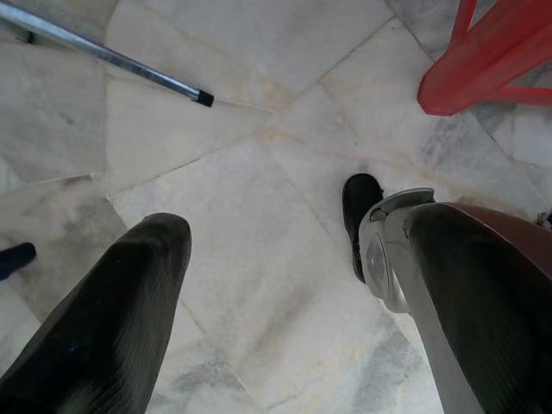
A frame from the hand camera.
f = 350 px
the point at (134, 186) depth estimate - 670 millimeters
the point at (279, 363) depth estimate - 658 millimeters
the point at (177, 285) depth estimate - 87 millimeters
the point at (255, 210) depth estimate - 642 millimeters
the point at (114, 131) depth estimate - 666 millimeters
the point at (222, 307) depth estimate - 665 millimeters
